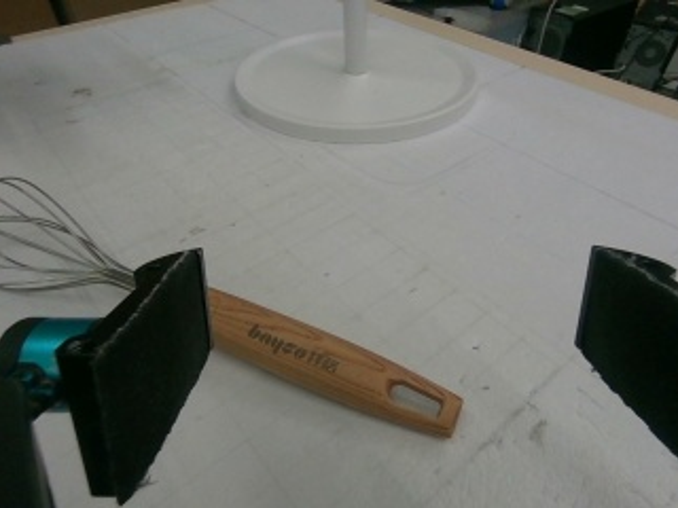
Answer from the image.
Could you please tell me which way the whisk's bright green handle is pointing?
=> The whisk's handle is actually brown and looks like wood, and it points towards the lower right.
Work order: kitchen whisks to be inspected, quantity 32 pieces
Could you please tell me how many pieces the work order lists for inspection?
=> The work order lists 32 pieces for inspection.
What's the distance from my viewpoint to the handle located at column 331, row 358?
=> ~18 centimeters.
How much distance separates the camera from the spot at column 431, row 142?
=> ~33 centimeters.
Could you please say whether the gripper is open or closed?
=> The gripper is open, with a wide gap between its two fingers.
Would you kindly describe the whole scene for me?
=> A whisk with a brown, wood-look handle lies on a white, slightly marked work surface, with black gripper fingers visible on either side. Behind it stands a round white base with a white pole rising from it. Some dark equipment can be seen in the background at the upper right.
